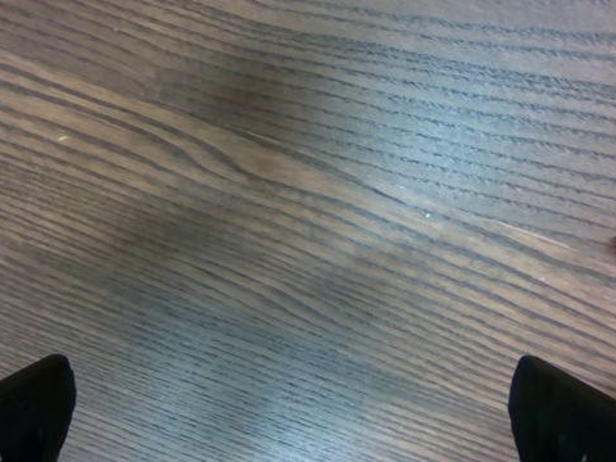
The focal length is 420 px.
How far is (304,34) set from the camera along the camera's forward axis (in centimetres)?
15.3

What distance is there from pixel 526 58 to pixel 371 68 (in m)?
0.056

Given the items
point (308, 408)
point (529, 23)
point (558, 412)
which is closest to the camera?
point (558, 412)

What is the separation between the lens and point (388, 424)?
7.00 inches

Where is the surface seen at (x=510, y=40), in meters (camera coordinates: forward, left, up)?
(0.154, -0.073, 0.069)

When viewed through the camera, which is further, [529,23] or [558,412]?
[529,23]

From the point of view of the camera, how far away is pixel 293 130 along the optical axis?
0.521 feet

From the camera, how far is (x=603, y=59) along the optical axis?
15.5 centimetres

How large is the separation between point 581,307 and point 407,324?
68 mm

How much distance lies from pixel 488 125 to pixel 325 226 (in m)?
0.071

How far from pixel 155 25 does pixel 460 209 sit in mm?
135

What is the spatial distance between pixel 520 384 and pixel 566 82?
0.118 m

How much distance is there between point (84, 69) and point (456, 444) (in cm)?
21.5

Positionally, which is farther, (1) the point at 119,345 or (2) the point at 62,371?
(1) the point at 119,345

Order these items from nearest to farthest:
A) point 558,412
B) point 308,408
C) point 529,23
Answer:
point 558,412
point 529,23
point 308,408

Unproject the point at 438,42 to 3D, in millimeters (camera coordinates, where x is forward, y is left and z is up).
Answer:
(154, -47, 68)

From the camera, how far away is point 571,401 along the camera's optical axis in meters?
0.077

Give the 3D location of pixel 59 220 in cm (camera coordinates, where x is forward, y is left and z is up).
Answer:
(16.4, 10.2, 0.4)

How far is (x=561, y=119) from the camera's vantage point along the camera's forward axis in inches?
6.23

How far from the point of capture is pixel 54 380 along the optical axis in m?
0.085

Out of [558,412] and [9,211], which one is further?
[9,211]

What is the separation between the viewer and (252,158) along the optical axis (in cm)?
16.0

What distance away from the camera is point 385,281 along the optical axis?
168 mm
